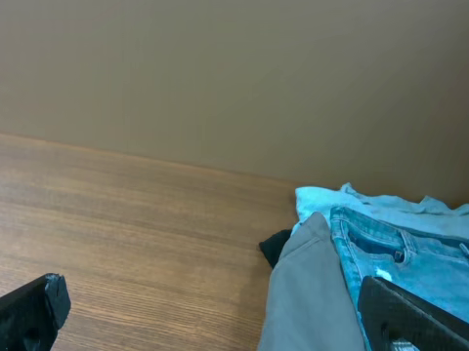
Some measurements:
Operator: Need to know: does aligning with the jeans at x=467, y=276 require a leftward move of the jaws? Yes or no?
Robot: No.
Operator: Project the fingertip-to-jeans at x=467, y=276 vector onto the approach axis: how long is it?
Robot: 23.4 centimeters.
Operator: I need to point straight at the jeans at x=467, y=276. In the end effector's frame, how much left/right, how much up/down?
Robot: 31.5 centimeters right and 20.7 centimeters down.
